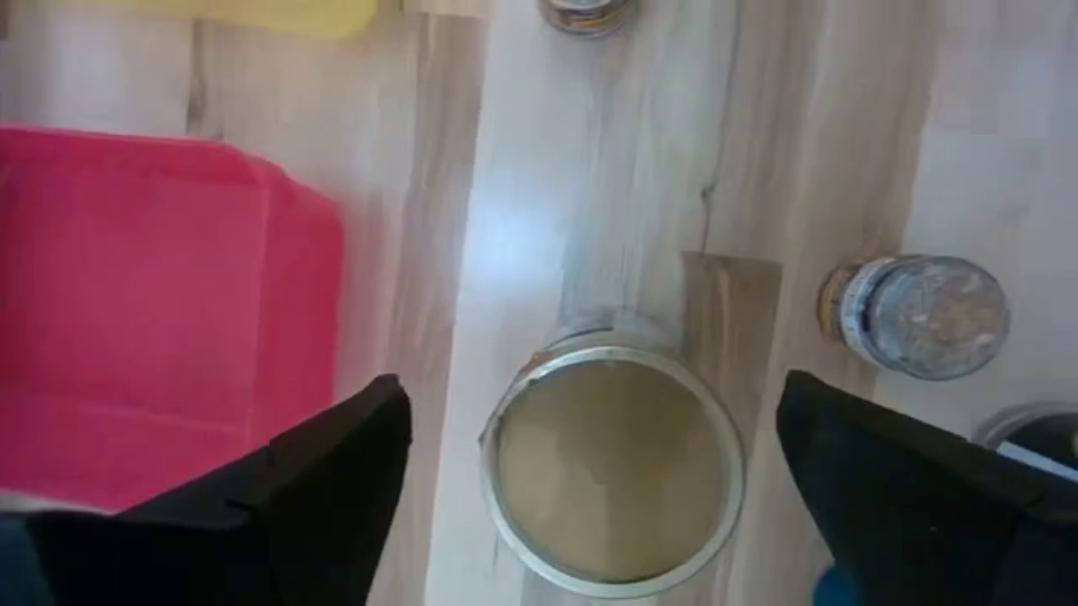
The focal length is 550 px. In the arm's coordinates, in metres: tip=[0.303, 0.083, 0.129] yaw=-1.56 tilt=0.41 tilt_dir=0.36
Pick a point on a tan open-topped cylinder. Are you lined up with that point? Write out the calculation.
Tan open-topped cylinder: pixel (612, 465)
Spot straight below the gripper: (597, 396)
Error right in the image ≈ 0.003 m
Error up in the image ≈ -0.016 m
Image right, in the arm's axes = (cos(yaw), sin(yaw)) = (cos(-1.56), sin(-1.56)) = (0.011, -1.000)
Image up, in the arm's axes = (-sin(yaw), cos(yaw)) = (1.000, 0.011)
Move = error right × image right + error up × image up = 0.003 × (0.011, -1.000) + (-0.016) × (1.000, 0.011) = (-0.016, -0.003) m
Target = tip + move = (0.303, 0.083) + (-0.016, -0.003) = (0.287, 0.080) m
Length of the move = √((-0.016)² + (-0.003)²) = 0.016 m
Lined up (within 0.02 m)? 0.016 < 0.02, so yes
